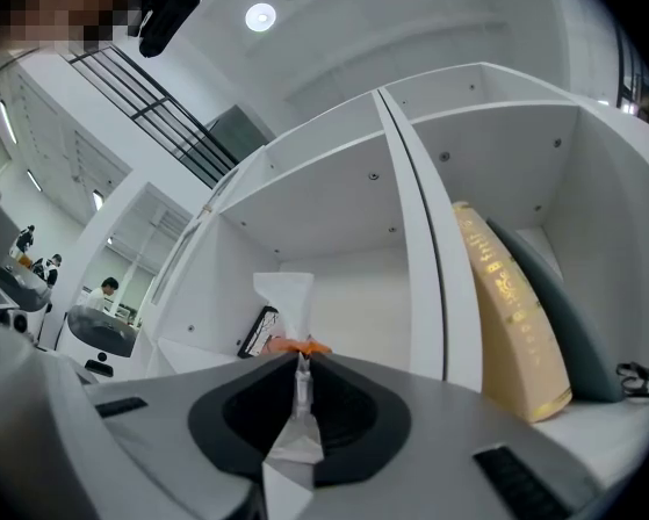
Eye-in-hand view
I'd like the distance from the camera to the point at (203, 178). Report lengths in meters. Roughly 1.904m.
I need to know: is the point at (312, 107) over 1m from the camera? Yes or no? Yes.
Give the depth of the point at (437, 138) relative to the camera. Report lengths in meters. Roughly 0.172m.
Compute the depth of the point at (293, 138) in camera coordinates. Report lengths in meters. Roughly 0.468m.
How much further from the lens than the point at (423, 216) is the point at (398, 237)? Report lengths in meters. Roughly 0.232m.
How much is the distance from the point at (398, 237) to the point at (327, 339)? Report lengths in meters. Roughly 0.247m.
Please compute the straight-line distance between the point at (312, 107) and the point at (423, 216). Report lengths in meters. Roughly 3.470m.
Is the point at (327, 339) in excess of 0.55m from the lens? Yes or no? No.
